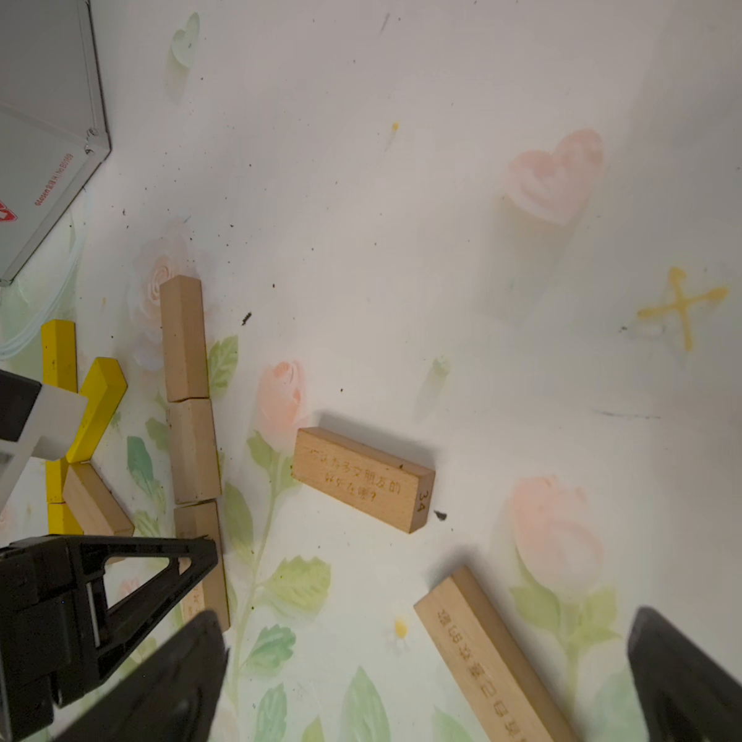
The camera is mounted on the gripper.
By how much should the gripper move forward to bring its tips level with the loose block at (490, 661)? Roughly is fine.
4 cm.
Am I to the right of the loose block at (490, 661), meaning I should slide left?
No.
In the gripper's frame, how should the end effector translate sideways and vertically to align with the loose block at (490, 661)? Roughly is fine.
2 cm right; 7 cm down.
